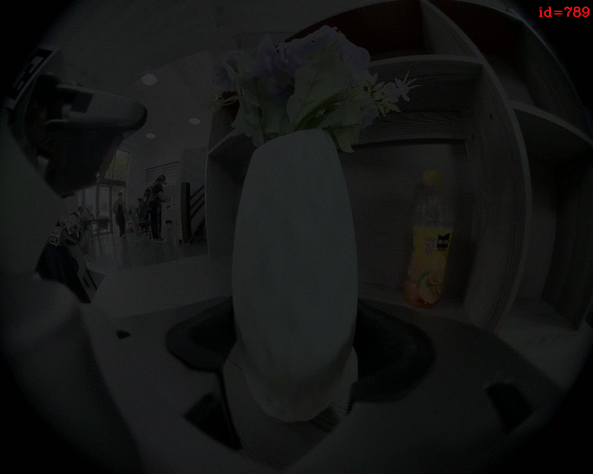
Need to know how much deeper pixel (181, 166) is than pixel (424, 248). approximately 2095 mm
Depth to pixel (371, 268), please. approximately 260 mm
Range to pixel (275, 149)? approximately 67 mm
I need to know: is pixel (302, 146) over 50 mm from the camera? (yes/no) yes
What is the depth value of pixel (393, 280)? approximately 234 mm
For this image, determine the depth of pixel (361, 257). approximately 271 mm
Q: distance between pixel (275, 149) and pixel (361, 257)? approximately 266 mm
